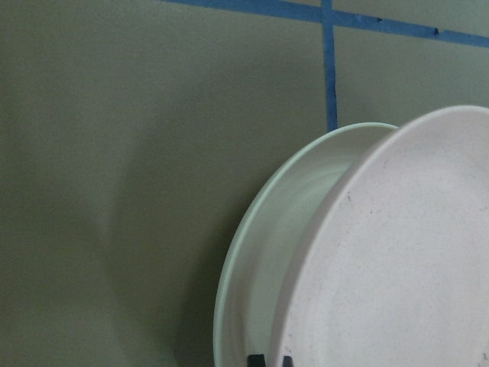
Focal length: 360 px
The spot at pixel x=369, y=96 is 0.0 centimetres above the table.
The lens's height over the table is 17.8 centimetres.
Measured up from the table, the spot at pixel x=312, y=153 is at 2.9 centimetres.
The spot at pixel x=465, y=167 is 7.0 centimetres above the table.
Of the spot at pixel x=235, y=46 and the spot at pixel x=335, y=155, the spot at pixel x=235, y=46 is lower.
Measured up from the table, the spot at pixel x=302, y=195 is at 1.6 centimetres.
